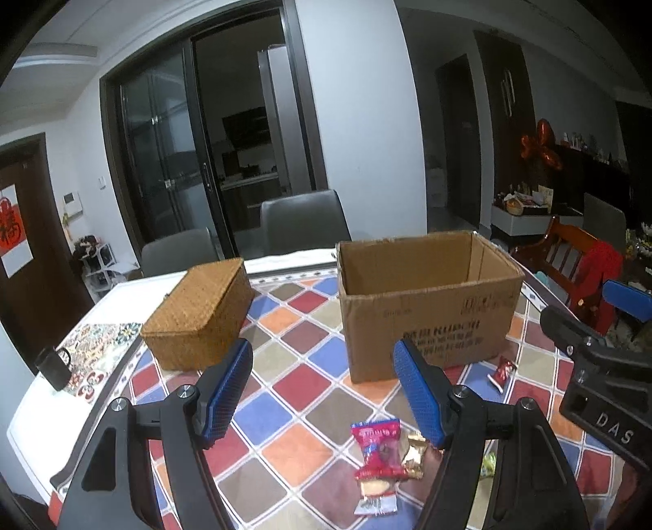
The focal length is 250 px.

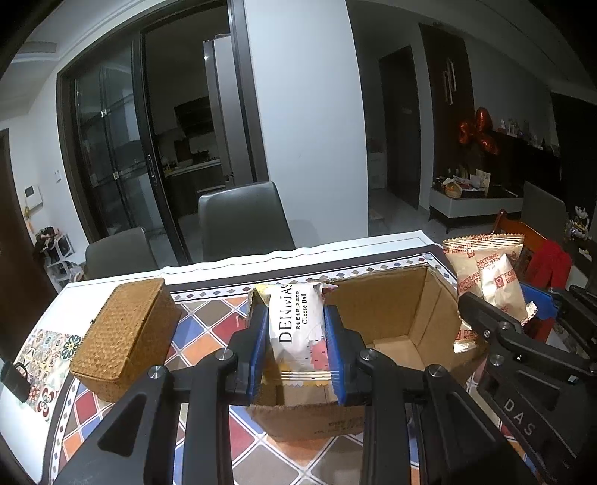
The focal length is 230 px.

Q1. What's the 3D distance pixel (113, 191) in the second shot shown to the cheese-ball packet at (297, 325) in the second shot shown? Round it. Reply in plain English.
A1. Close to 186 cm.

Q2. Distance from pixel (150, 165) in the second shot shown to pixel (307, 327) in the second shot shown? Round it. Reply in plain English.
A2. 158 cm or so.

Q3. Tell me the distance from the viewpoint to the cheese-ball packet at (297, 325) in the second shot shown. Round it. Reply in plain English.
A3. Looks like 11 cm.

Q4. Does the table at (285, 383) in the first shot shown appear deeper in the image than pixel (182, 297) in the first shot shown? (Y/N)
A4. N.

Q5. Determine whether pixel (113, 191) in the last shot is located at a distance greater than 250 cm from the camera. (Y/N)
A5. N.

